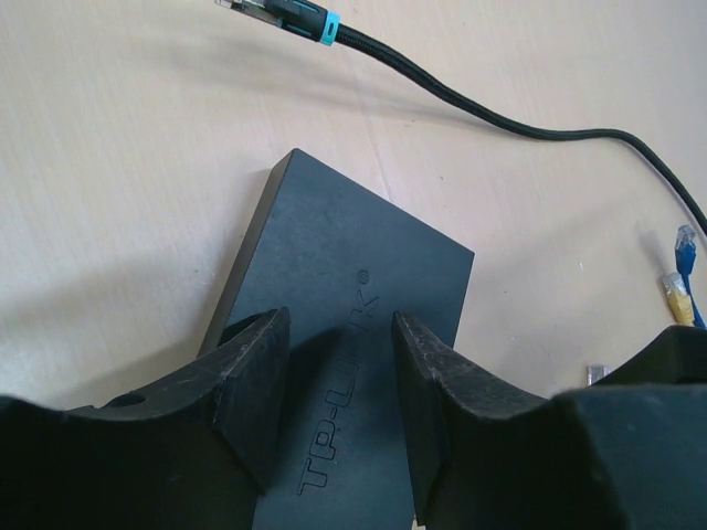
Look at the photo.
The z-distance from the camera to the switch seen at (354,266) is 17 centimetres.
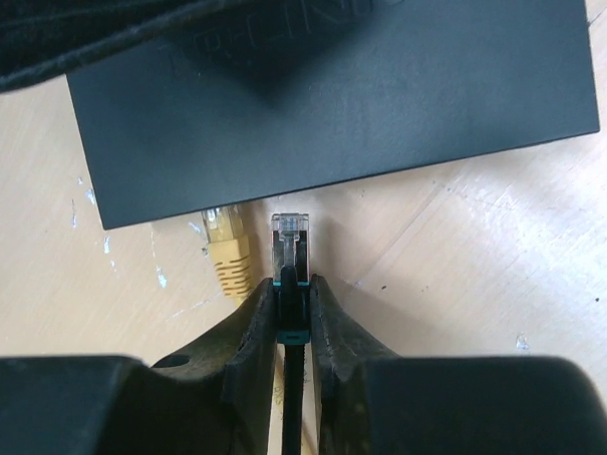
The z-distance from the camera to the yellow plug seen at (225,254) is 14 centimetres.
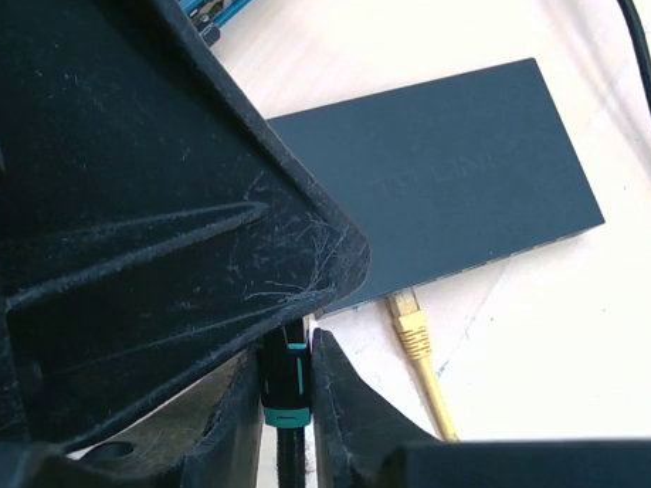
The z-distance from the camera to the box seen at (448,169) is 28 centimetres.
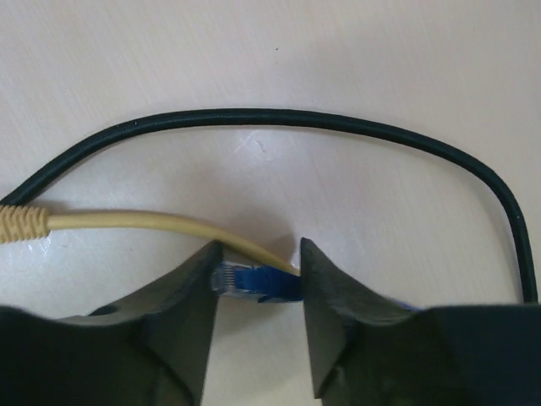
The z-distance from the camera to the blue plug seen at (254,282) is 15 centimetres.
